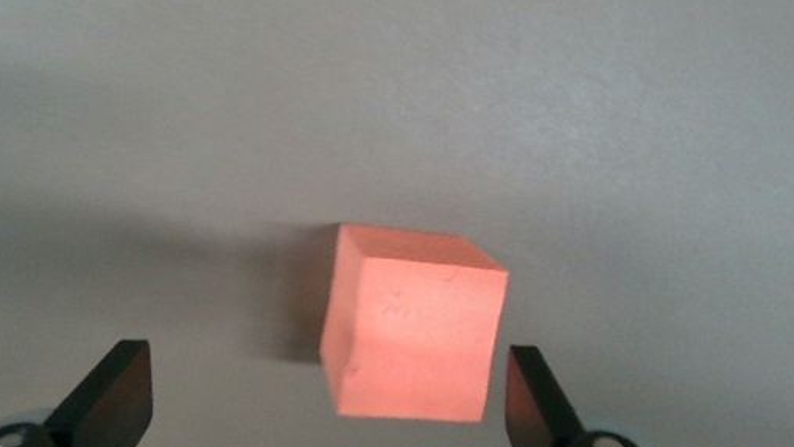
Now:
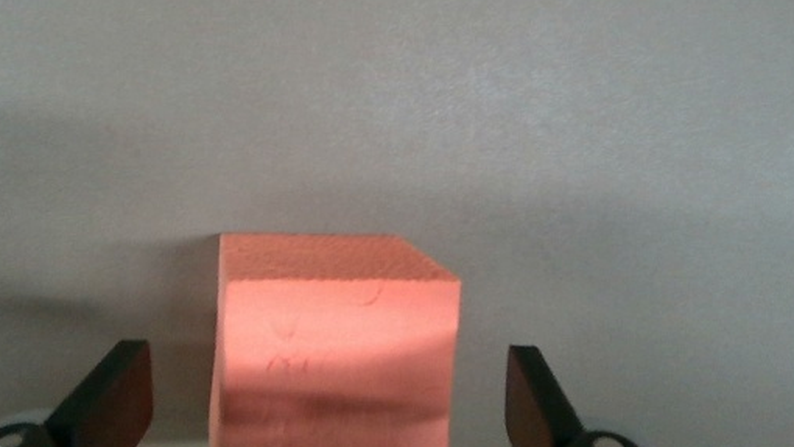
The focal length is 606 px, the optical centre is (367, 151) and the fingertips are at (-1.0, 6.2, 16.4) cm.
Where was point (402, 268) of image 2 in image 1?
[469, 259]
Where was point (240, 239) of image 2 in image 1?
[354, 228]
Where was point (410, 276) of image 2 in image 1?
[474, 265]
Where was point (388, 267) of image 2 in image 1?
[460, 257]
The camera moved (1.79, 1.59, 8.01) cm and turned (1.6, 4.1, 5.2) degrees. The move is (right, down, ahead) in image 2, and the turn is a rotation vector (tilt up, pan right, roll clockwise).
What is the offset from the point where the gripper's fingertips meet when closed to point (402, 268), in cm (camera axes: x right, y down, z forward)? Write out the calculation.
Same point in image 1: (469, 259)
Lens distortion: small
Without the rotation = (469, 259) rotated by (-1.6, -4.1, -5.2) degrees = (435, 268)
Parallax in x = 435 − 402 = 33 px
Pixels from centre = 435 − 367 = 68 px
Depth = (focal length × move right − pixels from centre × move ahead) ÷ parallax = (606 × 1.79 − 68 × 8.01) ÷ 33 = (1084.74 − 544.68) ÷ 33 = 540.06 ÷ 33 = 16.4 cm
Right of the camera = (x − centre x) × depth ÷ focal length = (402 − 367) × 16.4 ÷ 606 = 0.9 cm
Down from the camera = (y − centre y) × depth ÷ focal length = (268 − 151) × 16.4 ÷ 606 = 3.2 cm
From the fingertips = (right, down, depth) − fingertips = (0.9, 3.2, 16.4) − (-1.0, 6.2, 16.4) = (1.9, -3.0, 0.0) cm
Would the fingertips close on that exact spot? no
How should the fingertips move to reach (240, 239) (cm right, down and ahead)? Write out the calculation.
Same point in image 1: (354, 228)
Lens distortion: small
Without the rotation = (354, 228) rotated by (-1.6, -4.1, -5.2) degrees = (318, 248)
Parallax in x = 318 − 240 = 78 px
Pixels from centre = 318 − 367 = -49 px
Depth = (focal length × move right − pixels from centre × move ahead) ÷ parallax = (606 × 1.79 − (-49) × 8.01) ÷ 78 = (1084.74 − (-392.49)) ÷ 78 = 1477.23 ÷ 78 = 18.9 cm
Right of the camera = (x − centre x) × depth ÷ focal length = (240 − 367) × 18.9 ÷ 606 = -4.0 cm
Down from the camera = (y − centre y) × depth ÷ focal length = (239 − 151) × 18.9 ÷ 606 = 2.7 cm
From the fingertips = (right, down, depth) − fingertips = (-4.0, 2.7, 18.9) − (-1.0, 6.2, 16.4) = (-3.0, -3.5, 2.5) cm
Would the fingertips close on that exact spot? no
